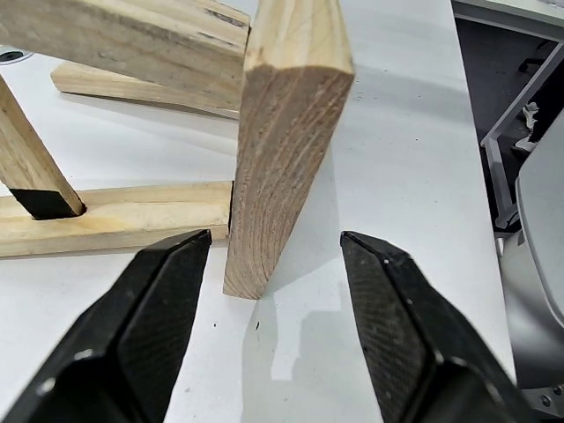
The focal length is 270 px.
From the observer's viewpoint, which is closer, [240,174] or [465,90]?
[240,174]

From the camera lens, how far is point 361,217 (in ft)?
0.685

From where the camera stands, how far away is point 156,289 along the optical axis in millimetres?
63

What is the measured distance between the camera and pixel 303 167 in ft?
0.250

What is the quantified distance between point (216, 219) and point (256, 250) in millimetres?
59

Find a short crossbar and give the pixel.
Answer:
[32, 167]

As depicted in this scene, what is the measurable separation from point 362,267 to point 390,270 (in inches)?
0.61

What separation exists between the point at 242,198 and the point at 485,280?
0.193 metres

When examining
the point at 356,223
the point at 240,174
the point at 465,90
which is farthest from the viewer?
the point at 465,90

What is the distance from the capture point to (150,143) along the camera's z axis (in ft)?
0.771

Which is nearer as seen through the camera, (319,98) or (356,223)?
(319,98)

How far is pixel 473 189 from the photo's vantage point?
23.8 centimetres

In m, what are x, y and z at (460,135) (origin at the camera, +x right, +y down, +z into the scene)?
(0.185, -0.093, 0.277)

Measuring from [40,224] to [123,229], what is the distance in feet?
0.166

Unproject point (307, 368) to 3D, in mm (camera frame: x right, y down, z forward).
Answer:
(14, 79, 147)

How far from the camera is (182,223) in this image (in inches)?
6.52

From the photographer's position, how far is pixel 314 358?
15.0 cm

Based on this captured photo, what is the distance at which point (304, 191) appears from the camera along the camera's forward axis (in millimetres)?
84
